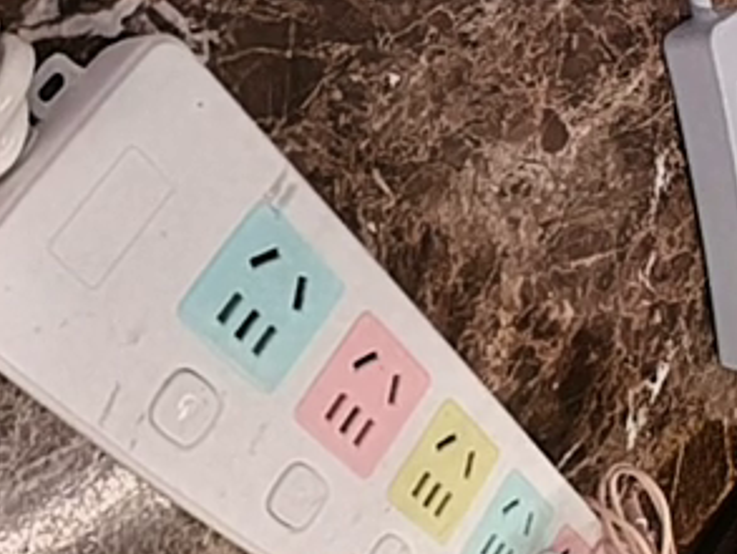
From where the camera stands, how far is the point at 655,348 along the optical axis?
0.368 metres

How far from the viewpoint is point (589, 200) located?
1.065ft

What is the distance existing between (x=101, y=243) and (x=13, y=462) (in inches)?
2.53

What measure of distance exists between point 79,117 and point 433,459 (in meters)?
0.136

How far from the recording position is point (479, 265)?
288mm

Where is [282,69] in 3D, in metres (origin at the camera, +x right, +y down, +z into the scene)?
(-0.023, -0.057, 0.230)

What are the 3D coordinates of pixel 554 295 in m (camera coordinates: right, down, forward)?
(0.069, 0.007, 0.317)

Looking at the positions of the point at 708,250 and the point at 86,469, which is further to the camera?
the point at 708,250

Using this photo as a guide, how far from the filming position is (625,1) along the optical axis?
1.086 feet

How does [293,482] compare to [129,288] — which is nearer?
[129,288]

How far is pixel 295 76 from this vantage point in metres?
0.233

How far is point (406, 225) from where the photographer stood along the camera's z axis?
0.265 meters

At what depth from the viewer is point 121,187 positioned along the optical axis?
172 millimetres

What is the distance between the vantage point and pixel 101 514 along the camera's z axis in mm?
209

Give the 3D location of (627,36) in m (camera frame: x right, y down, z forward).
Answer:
(0.107, -0.097, 0.334)

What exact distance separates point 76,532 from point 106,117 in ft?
0.351

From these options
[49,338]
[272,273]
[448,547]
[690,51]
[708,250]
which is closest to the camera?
[49,338]

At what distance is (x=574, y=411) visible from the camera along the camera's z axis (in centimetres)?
33.4

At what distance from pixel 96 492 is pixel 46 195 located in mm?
85

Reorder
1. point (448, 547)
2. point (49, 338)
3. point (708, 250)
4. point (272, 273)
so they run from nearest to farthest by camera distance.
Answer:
point (49, 338), point (272, 273), point (448, 547), point (708, 250)

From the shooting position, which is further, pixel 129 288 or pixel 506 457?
pixel 506 457

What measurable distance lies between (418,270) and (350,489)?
7.8 centimetres

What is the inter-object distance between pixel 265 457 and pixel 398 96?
116 mm
